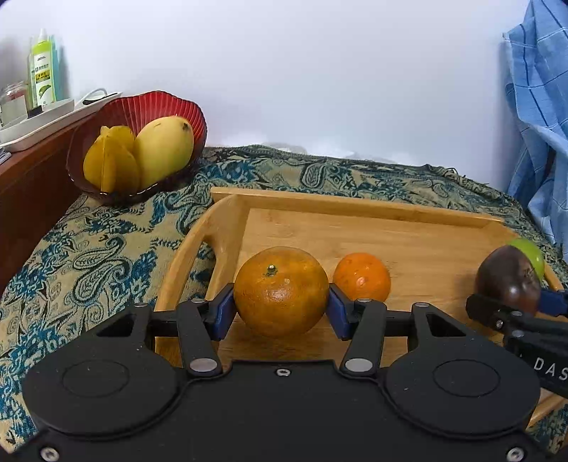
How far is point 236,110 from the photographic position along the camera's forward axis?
50.0 centimetres

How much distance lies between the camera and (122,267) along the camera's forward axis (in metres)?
0.202

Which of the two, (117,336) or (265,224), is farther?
(265,224)

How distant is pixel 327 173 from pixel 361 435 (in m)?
0.349

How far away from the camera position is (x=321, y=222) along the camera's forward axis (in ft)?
0.866

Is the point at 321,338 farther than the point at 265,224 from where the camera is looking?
No

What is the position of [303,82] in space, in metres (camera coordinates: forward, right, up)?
(0.465, 0.041, 0.273)

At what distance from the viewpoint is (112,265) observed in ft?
0.671

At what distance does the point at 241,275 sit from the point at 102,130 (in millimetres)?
238

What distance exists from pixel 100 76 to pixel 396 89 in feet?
2.159

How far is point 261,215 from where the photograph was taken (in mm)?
265

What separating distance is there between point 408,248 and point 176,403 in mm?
242

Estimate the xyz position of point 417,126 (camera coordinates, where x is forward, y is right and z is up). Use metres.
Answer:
(0.499, 0.296, 0.212)

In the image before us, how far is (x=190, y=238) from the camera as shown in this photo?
18.2 centimetres

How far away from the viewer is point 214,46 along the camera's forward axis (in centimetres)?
42.1

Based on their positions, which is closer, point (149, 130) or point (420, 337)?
point (420, 337)

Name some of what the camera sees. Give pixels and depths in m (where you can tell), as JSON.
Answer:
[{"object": "small jar", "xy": [14, 96]}, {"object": "mango", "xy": [163, 149], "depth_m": 0.282}, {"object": "green bottle", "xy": [43, 71]}, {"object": "teal-and-tan paisley cloth", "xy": [107, 249], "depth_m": 0.223}, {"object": "white tray", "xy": [39, 121]}]

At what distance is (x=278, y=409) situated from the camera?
4.6 centimetres
